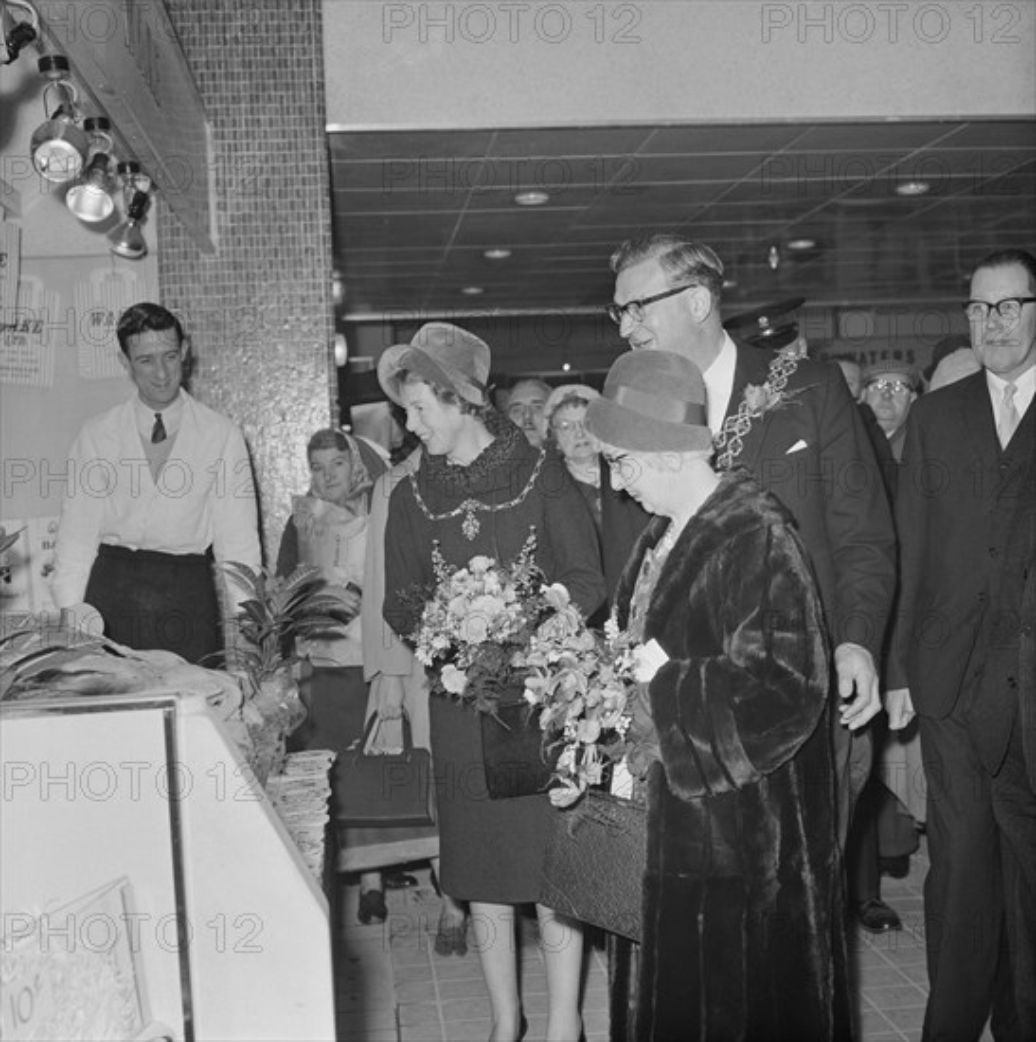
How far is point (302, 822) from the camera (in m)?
2.60
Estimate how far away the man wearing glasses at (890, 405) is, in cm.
533.6
